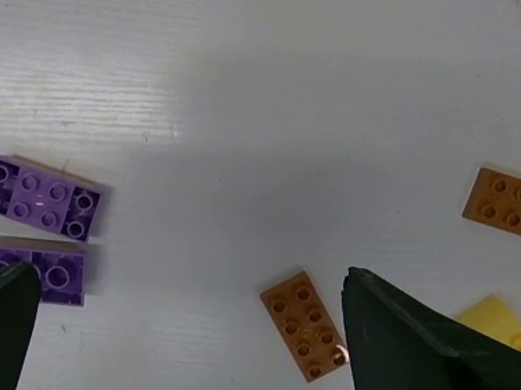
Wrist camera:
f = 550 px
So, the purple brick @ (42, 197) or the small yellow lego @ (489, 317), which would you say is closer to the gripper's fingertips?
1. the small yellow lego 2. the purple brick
2. the purple brick

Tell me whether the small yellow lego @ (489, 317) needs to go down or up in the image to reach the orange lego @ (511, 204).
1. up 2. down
1. up

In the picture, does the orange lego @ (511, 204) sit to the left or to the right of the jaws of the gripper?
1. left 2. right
2. right

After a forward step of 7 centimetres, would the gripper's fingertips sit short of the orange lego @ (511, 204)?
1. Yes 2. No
1. Yes

